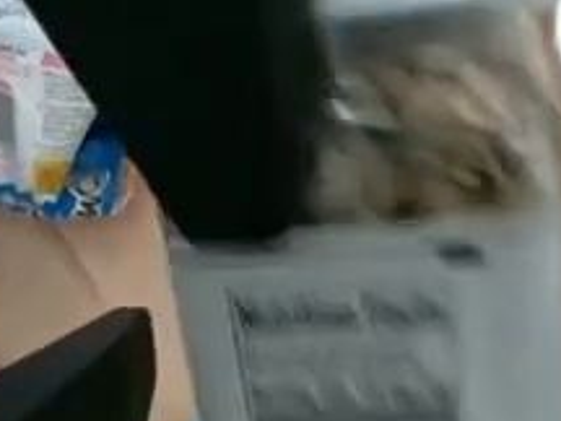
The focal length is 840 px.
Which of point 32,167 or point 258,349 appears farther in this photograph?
point 32,167

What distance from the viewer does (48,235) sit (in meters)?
0.342

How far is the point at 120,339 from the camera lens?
0.097m

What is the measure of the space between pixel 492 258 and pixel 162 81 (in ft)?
0.112

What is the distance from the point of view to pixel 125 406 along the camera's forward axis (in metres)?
0.098

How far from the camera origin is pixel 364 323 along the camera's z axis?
0.083 metres

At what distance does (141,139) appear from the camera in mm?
78

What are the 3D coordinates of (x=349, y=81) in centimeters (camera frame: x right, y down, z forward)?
(0.6, -1.2, 7.8)

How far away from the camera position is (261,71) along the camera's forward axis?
0.070 metres

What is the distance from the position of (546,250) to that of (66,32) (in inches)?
1.89

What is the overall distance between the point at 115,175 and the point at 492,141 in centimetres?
24.8

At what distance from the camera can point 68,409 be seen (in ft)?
0.278

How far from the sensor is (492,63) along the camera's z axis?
0.256ft

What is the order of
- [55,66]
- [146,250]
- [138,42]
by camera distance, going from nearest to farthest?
[138,42]
[55,66]
[146,250]

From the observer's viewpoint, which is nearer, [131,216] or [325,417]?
[325,417]

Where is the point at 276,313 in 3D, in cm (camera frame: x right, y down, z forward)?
(0.0, 1.0, 8.6)

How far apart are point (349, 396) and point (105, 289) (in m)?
0.253

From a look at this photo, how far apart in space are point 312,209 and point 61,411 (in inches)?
1.22

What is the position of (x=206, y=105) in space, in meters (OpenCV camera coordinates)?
(-0.006, -0.009, 0.074)

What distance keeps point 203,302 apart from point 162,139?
0.064 feet

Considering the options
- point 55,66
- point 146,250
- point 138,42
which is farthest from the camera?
point 146,250

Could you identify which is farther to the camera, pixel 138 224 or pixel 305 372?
pixel 138 224

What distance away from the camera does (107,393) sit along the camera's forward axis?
0.093 metres
